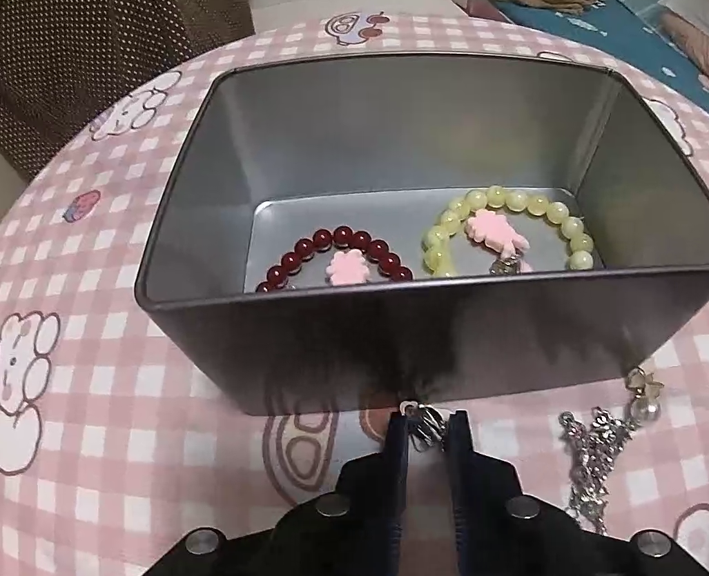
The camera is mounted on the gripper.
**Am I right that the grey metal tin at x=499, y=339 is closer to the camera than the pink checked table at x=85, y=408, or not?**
yep

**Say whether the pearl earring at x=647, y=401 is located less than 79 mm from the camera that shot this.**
nope

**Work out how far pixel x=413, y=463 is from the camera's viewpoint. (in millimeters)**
Estimated at 122 mm.

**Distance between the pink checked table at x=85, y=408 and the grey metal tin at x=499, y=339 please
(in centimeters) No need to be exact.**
Estimated: 15 cm.

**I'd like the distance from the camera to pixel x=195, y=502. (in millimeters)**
That's 120 mm.

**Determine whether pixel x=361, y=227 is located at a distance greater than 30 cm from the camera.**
nope

